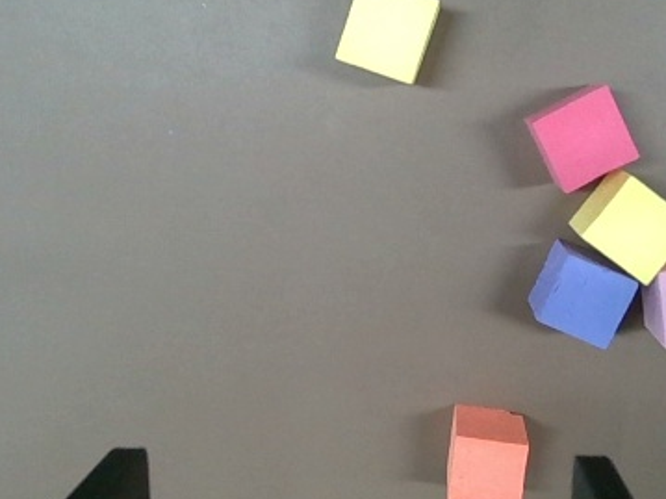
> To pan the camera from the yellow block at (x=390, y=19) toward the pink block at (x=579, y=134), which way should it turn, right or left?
Right
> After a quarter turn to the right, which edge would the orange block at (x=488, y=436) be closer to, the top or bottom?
Bottom
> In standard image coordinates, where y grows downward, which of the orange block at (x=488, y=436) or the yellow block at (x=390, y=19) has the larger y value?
The orange block
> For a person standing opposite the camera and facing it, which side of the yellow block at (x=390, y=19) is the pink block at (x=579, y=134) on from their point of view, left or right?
Left
